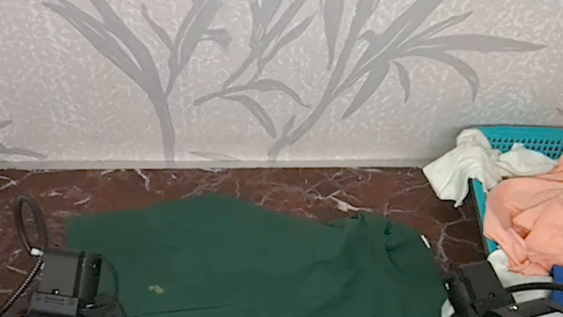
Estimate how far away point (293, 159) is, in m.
1.282
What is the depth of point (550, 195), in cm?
107.9
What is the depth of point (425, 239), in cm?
109.1
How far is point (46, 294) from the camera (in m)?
0.671
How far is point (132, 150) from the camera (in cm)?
126.4
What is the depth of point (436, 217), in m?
1.163
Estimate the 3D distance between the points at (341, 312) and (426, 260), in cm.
18.1
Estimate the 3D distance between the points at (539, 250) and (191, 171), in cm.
63.5
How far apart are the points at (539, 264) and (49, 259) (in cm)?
72.0
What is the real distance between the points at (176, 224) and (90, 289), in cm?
41.3
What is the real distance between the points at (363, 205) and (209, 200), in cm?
28.8
